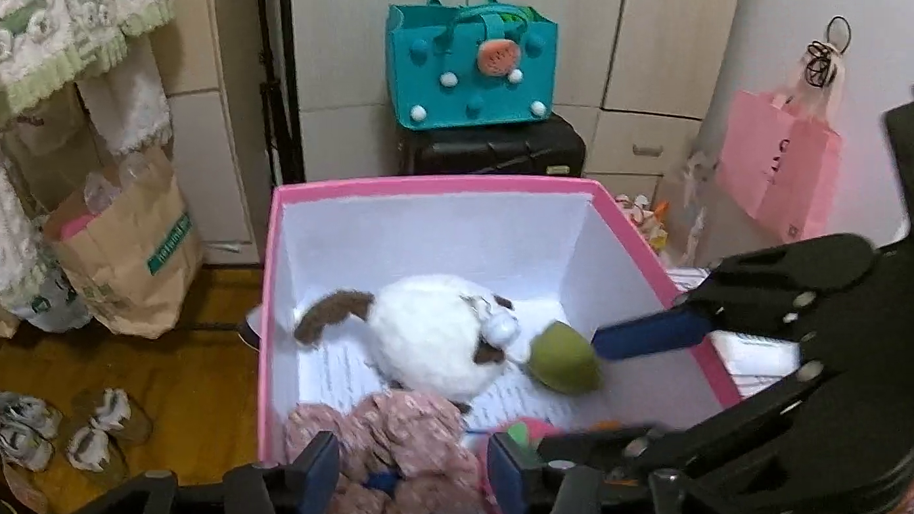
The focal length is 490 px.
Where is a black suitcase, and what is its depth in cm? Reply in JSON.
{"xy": [549, 146], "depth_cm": 85.6}
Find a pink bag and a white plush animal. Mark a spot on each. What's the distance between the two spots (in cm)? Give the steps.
Pink bag: at (779, 163), depth: about 76.8 cm
White plush animal: at (443, 333), depth: about 26.6 cm
Offset across the image: about 84.1 cm
Depth offset = 76.8 - 26.6 = 50.2 cm
Straight-line distance = sqrt(offset across the image^2 + depth offset^2) = sqrt(84.1^2 + 50.2^2) = 97.9 cm
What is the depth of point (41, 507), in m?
0.819
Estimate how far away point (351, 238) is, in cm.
30.1
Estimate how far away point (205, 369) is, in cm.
112.5
